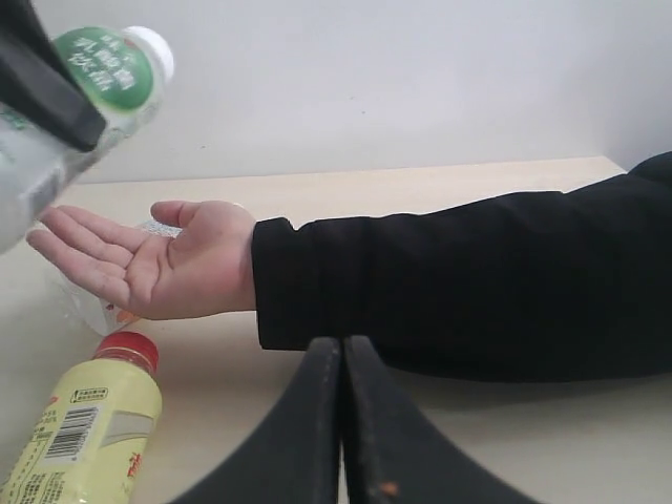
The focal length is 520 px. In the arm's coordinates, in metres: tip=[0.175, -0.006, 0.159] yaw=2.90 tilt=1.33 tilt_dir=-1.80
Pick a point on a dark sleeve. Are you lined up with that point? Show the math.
Dark sleeve: at (521, 286)
Spot straight below the gripper: below the picture
Offset right in the picture ≈ 0.101 m
Offset up in the picture ≈ 0.140 m
Picture right, in the arm's axes = (cos(yaw), sin(yaw)) = (cos(2.90), sin(2.90)) = (-0.971, 0.239)
Picture up, in the arm's axes = (-sin(yaw), cos(yaw)) = (-0.239, -0.971)
Move = offset right × picture right + offset up × picture up = 0.101 × (-0.971, 0.239) + 0.140 × (-0.239, -0.971) = (-0.132, -0.112) m
Target = tip + move = (0.175, -0.006) + (-0.132, -0.112) = (0.043, -0.118) m
Distance to move = √((-0.132)² + (-0.112)²) = 0.173 m
Lined up (within 0.02 m)? 0.173 ≥ 0.02, so no
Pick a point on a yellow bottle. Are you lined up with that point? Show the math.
Yellow bottle: at (80, 457)
Spot straight below the gripper: below the picture
Offset right in the picture ≈ -0.126 m
Offset up in the picture ≈ 0.069 m
Picture right, in the arm's axes = (cos(yaw), sin(yaw)) = (cos(2.90), sin(2.90)) = (-0.971, 0.239)
Picture up, in the arm's axes = (-sin(yaw), cos(yaw)) = (-0.239, -0.971)
Move = offset right × picture right + offset up × picture up = -0.126 × (-0.971, 0.239) + 0.069 × (-0.239, -0.971) = (0.106, -0.097) m
Target = tip + move = (0.175, -0.006) + (0.106, -0.097) = (0.281, -0.103) m
Distance to move = √(0.106² + (-0.097)²) = 0.144 m
Lined up (within 0.02 m)? 0.144 ≥ 0.02, so no
